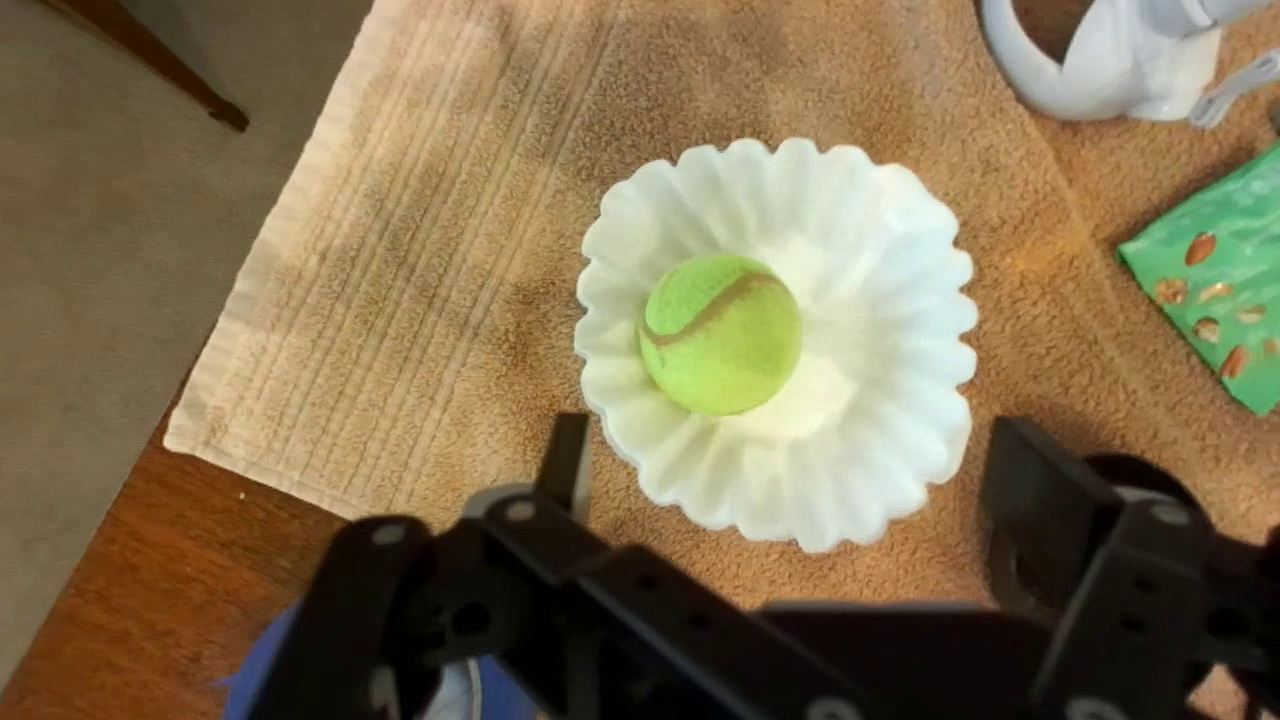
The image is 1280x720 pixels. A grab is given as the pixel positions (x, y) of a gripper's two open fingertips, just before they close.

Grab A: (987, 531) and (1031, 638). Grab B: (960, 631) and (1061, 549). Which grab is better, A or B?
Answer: B

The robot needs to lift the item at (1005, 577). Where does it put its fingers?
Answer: [[977, 606], [1034, 560]]

